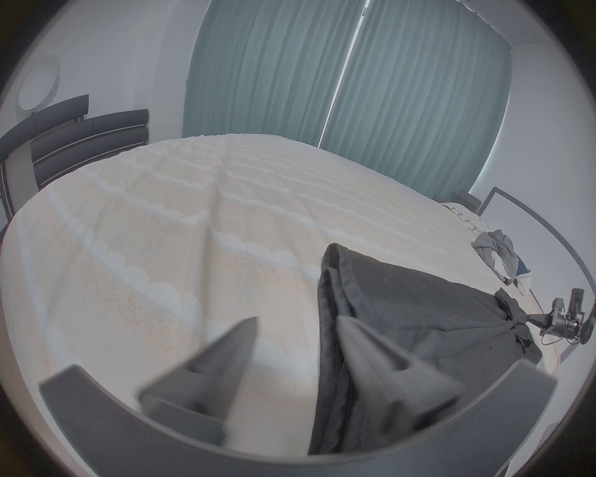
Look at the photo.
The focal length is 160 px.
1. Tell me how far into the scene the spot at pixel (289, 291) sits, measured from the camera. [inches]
4.7 in
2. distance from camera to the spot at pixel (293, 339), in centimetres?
9.2 cm
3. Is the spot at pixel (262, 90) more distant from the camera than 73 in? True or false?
false
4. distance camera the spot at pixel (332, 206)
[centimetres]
26.9 cm
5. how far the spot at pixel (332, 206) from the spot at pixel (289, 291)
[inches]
7.5 in
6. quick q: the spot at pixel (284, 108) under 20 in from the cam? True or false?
false
